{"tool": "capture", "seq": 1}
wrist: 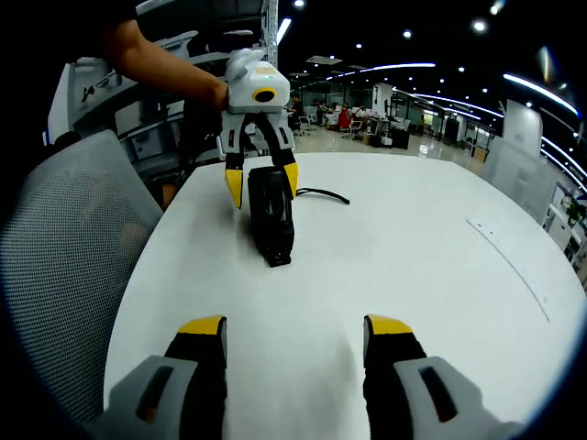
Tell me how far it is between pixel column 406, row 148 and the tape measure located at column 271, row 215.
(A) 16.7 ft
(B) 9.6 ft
A
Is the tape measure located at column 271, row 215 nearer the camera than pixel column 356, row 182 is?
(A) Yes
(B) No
A
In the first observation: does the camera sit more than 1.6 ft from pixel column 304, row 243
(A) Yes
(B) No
B
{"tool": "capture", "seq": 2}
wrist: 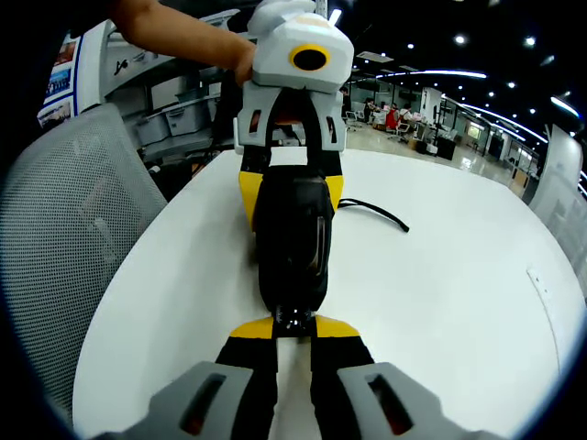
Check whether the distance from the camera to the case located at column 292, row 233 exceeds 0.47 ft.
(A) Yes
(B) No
B
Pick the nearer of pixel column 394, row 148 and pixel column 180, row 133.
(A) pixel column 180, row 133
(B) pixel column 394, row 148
A
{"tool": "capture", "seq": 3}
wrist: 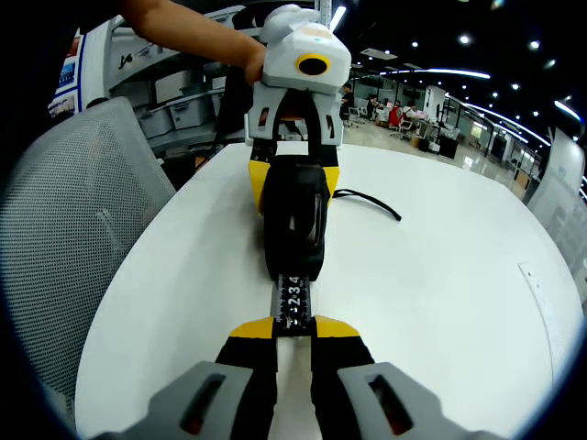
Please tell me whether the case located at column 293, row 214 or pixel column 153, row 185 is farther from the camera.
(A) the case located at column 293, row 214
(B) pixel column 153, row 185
B
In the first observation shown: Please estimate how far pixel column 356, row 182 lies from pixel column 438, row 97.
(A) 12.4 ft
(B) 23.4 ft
B
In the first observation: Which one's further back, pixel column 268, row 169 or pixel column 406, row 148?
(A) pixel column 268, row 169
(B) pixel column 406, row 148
B
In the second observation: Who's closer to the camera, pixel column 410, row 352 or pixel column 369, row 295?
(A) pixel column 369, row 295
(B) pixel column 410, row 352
B
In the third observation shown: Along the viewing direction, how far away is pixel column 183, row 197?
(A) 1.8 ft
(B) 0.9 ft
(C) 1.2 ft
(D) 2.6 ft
B
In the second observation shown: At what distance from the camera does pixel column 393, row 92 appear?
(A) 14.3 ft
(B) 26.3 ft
A
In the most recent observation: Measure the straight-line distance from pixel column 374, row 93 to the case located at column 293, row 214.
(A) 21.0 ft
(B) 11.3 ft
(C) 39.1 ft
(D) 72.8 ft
A
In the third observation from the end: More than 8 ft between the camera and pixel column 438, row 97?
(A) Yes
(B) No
A
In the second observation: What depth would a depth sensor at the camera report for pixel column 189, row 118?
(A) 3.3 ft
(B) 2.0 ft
A
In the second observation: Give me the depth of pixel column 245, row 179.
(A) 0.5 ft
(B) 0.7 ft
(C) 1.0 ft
A
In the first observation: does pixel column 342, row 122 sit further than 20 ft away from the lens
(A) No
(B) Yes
A
